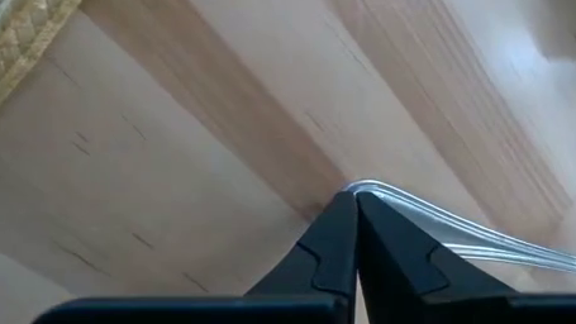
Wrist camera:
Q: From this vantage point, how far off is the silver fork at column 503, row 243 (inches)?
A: Close to 5.5in.
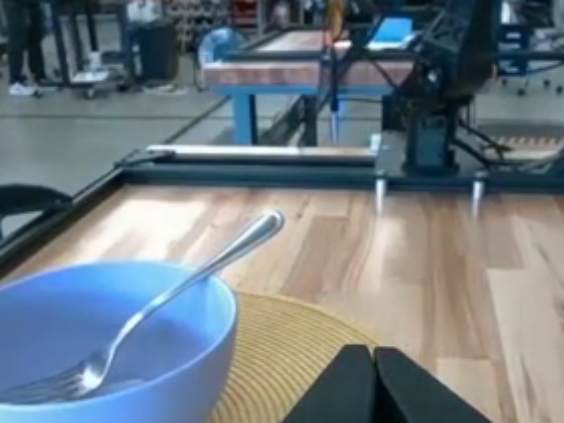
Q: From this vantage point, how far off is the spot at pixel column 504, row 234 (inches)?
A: Close to 25.8in.
